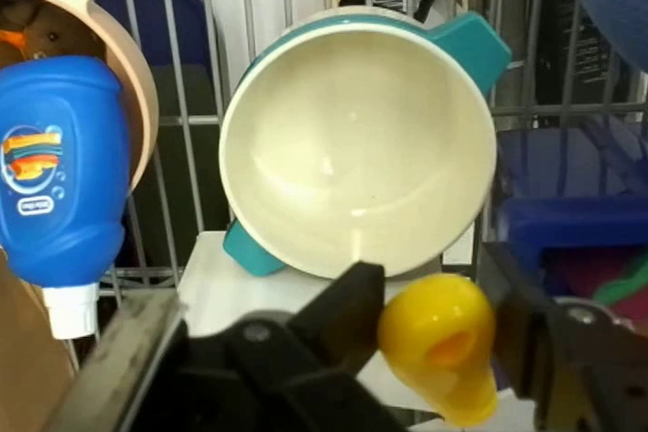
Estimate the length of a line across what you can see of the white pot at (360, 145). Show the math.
Physical span ≈ 12.4 cm
Opposite edges: (220, 131), (495, 157)
Span in the image = sqrt((495 - 220)^2 + (157 - 131)^2) = 276 px
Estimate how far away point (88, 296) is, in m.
0.306
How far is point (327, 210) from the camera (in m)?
0.347
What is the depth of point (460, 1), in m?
0.649
